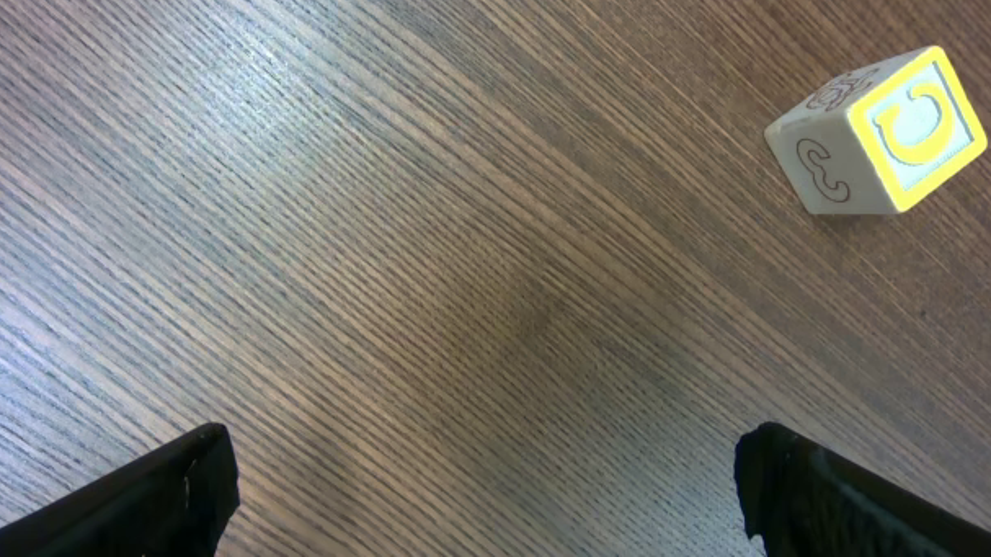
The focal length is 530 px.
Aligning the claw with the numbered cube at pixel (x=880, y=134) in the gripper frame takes 93 mm right and 44 mm up.
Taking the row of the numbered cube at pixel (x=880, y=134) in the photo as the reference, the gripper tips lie below it.
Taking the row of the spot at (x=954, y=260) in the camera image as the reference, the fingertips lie below it.
